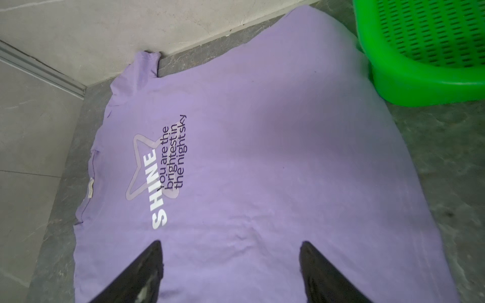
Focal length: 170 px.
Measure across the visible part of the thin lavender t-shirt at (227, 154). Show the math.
Physical span ≈ 60.5 cm
Edge pixels: (92, 154), (408, 154)
Span in pixels = 408 - 92 = 316 px
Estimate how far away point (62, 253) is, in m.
0.394
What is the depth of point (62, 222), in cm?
42.7
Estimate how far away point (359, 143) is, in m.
0.203
